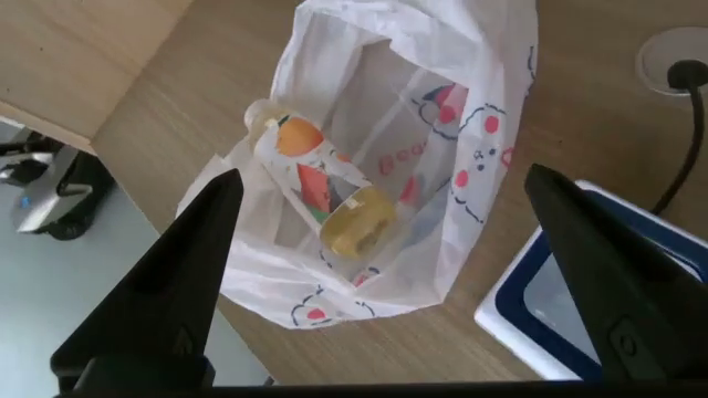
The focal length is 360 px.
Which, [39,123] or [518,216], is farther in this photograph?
[39,123]

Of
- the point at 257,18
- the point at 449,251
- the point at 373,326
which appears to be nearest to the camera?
the point at 449,251

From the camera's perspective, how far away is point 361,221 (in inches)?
10.43

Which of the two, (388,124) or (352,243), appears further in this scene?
(388,124)

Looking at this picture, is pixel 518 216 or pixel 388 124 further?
pixel 388 124

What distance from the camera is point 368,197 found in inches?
10.58

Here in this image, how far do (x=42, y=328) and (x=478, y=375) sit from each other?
1986 millimetres

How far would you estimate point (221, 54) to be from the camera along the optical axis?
18.80 inches

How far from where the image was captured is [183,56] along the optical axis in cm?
51.2

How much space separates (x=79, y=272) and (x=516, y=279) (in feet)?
6.335

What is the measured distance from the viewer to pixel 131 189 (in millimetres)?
461

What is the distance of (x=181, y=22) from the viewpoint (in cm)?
54.1

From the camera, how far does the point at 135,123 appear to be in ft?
1.654

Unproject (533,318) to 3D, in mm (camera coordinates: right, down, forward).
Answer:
(100, 68, 199)

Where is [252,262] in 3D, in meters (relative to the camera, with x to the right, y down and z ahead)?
(-0.066, 0.043, 0.236)

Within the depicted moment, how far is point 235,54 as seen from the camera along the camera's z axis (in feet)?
1.533

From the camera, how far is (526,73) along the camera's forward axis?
25.8cm

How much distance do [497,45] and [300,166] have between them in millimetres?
163

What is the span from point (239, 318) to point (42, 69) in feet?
1.397

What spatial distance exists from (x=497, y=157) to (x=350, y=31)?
188mm

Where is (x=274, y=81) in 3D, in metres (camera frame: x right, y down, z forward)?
(-0.077, -0.113, 0.353)

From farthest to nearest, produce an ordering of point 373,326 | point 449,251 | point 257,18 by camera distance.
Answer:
point 257,18, point 373,326, point 449,251

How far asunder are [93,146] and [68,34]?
0.153 metres
